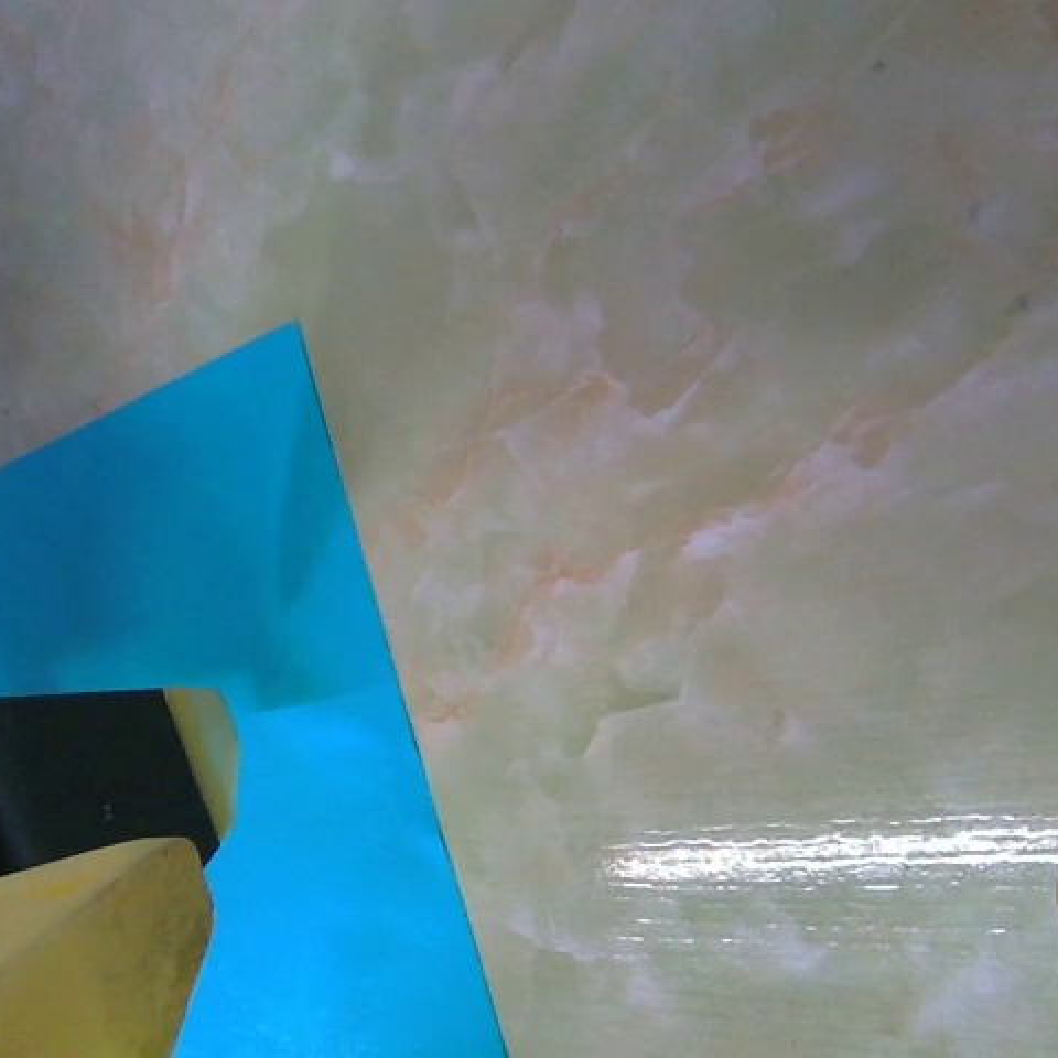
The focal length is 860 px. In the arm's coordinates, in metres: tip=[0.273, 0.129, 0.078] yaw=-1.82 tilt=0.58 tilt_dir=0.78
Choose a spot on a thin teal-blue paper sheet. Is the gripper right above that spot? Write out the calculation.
Thin teal-blue paper sheet: pixel (170, 545)
Going straight down, the gripper lands at: (814, 686)
Offset right in the image ≈ -0.170 m
Offset up in the image ≈ 0.017 m
Image right, in the arm's axes = (cos(yaw), sin(yaw)) = (cos(-1.82), sin(-1.82)) = (-0.247, -0.969)
Image up, in the arm's axes = (-sin(yaw), cos(yaw)) = (0.969, -0.247)
Move = offset right × image right + offset up × image up = -0.170 × (-0.247, -0.969) + 0.017 × (0.969, -0.247) = (0.058, 0.161) m
Goal = tip + move = (0.273, 0.129) + (0.058, 0.161) = (0.331, 0.290) m
Length of the move = √(0.058² + 0.161²) = 0.171 m
Lined up (within 0.02 m)? 0.171 ≥ 0.02, so no
